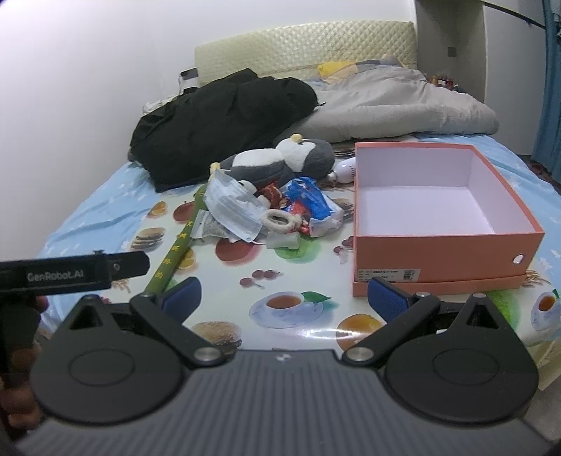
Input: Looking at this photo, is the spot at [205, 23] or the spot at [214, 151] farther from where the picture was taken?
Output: the spot at [205, 23]
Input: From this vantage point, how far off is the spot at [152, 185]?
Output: approximately 84 centimeters
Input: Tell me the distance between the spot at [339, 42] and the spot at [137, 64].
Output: approximately 167 centimeters
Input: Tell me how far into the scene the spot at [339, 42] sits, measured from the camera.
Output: approximately 166 centimeters
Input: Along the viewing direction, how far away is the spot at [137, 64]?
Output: approximately 165 centimeters
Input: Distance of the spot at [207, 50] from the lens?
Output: approximately 180 centimeters
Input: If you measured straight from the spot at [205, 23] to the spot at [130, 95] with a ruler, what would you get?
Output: approximately 88 centimeters
